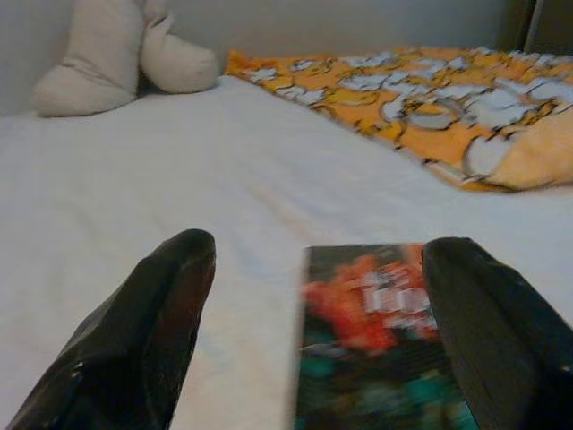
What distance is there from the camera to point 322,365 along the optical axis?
0.247 m

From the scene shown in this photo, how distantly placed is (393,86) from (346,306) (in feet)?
2.298

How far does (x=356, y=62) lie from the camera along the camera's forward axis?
1094 millimetres

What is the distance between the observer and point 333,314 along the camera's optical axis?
0.922 feet

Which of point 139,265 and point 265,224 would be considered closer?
point 139,265

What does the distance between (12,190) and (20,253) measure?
0.186 m

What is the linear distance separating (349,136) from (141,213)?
0.362 m

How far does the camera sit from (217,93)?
91.3 centimetres

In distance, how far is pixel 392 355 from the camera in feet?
0.816

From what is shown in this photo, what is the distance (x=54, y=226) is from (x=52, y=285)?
0.120 m

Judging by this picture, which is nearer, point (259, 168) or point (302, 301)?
point (302, 301)

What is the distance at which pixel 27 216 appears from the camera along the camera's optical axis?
0.462 metres

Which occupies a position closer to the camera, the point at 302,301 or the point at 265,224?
the point at 302,301

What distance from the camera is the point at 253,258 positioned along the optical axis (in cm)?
36.4

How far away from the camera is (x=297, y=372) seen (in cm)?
24.7

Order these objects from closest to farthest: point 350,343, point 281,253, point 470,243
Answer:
point 470,243, point 350,343, point 281,253

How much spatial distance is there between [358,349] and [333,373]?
25 millimetres

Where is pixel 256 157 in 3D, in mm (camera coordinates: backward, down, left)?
(-579, -94, 53)

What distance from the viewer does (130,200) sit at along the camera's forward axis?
48.3 cm

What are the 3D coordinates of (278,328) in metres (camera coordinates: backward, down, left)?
(-0.287, 0.087, 0.009)

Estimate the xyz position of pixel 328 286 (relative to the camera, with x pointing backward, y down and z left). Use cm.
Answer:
(-30.7, 5.8, -3.2)

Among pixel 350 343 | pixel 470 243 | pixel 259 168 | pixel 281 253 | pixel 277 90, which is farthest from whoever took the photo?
pixel 277 90

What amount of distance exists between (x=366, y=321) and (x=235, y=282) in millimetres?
125
